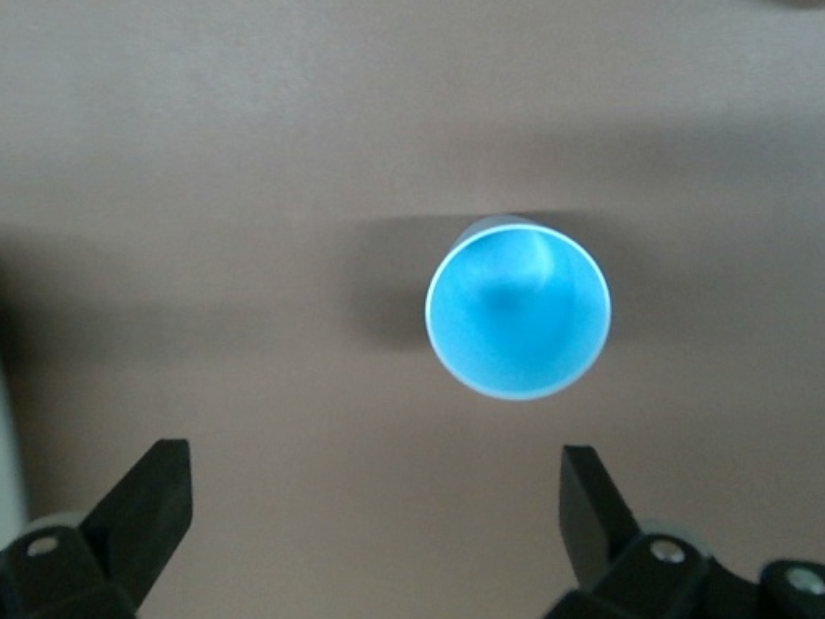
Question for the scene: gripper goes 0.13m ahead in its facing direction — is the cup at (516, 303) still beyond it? yep
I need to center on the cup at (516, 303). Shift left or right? right
